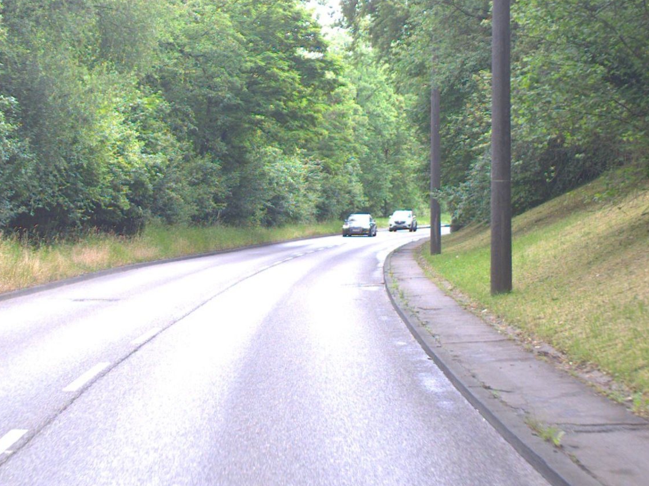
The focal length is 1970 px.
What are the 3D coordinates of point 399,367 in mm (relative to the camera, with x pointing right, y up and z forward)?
(732, -1228, 19491)

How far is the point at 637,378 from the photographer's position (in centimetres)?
1632

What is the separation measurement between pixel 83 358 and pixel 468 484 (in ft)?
31.7

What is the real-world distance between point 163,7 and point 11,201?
613 centimetres

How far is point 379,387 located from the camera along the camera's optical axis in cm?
1737

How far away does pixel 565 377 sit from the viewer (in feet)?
56.2

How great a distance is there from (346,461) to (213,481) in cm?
123

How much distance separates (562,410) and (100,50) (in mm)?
31327

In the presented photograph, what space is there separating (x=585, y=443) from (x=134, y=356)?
344 inches

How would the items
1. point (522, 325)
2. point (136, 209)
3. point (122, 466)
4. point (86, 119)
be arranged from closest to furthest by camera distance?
1. point (122, 466)
2. point (522, 325)
3. point (86, 119)
4. point (136, 209)

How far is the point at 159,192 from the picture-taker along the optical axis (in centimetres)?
6670

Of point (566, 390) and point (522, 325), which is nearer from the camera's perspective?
point (566, 390)

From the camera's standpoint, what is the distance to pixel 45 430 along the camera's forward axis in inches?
535

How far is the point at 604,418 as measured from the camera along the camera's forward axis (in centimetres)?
1379

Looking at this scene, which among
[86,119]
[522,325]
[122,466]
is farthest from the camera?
[86,119]

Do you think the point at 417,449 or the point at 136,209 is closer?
the point at 417,449

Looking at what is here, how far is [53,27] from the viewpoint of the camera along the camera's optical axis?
4360 centimetres

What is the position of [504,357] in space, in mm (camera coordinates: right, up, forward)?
(1788, -1125, 19668)

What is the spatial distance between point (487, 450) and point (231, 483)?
2369 mm

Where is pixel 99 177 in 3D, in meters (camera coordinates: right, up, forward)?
(-5.68, 1.65, 49.64)

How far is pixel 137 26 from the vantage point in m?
45.7

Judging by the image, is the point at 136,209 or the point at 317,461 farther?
the point at 136,209

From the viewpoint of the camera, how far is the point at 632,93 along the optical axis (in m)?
30.7
